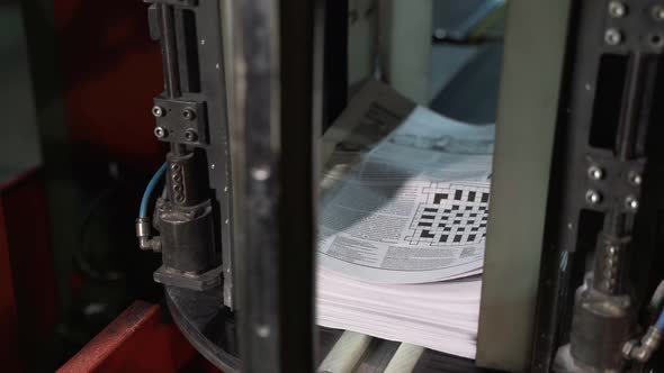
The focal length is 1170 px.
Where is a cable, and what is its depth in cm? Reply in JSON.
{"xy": [151, 190], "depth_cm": 152.7}
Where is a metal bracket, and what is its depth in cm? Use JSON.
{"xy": [189, 279], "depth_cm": 144.9}
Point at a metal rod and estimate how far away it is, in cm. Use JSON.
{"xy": [169, 52], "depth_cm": 136.0}
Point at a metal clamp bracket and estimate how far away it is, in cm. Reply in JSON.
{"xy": [613, 183], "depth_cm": 119.4}
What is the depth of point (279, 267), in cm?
99.6
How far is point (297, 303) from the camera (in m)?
1.015
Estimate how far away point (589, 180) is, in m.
1.204
